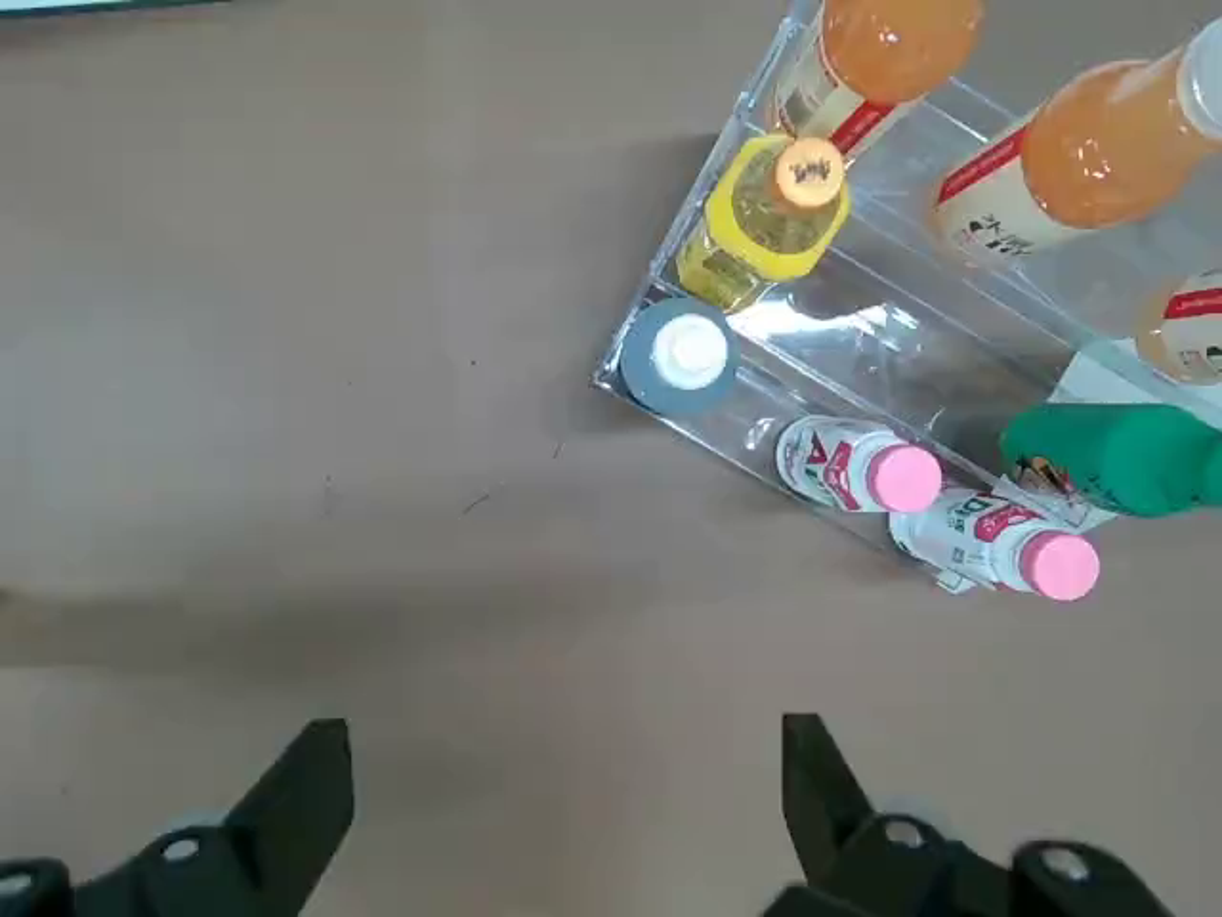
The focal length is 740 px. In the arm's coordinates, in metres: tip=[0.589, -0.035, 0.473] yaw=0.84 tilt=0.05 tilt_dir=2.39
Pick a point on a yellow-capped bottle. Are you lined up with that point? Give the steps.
Yellow-capped bottle: pixel (778, 205)
Going straight down, the gripper lands at: (605, 489)
Gap right in the picture ≈ 0.078 m
Gap up in the picture ≈ 0.152 m
Picture right, in the arm's axes = (cos(yaw), sin(yaw)) = (cos(0.84), sin(0.84)) = (0.667, 0.745)
Picture up, in the arm's axes = (-sin(yaw), cos(yaw)) = (-0.745, 0.667)
Move = gap right · picture right + gap up · picture up = 0.078 · (0.667, 0.745) + 0.152 · (-0.745, 0.667) = (-0.061, 0.159) m
New position = tip + move = (0.589, -0.035) + (-0.061, 0.159) = (0.528, 0.124) m
Distance to move = √((-0.061)² + 0.159²) = 0.170 m
Lined up (within 0.02 m)? 0.170 ≥ 0.02, so no
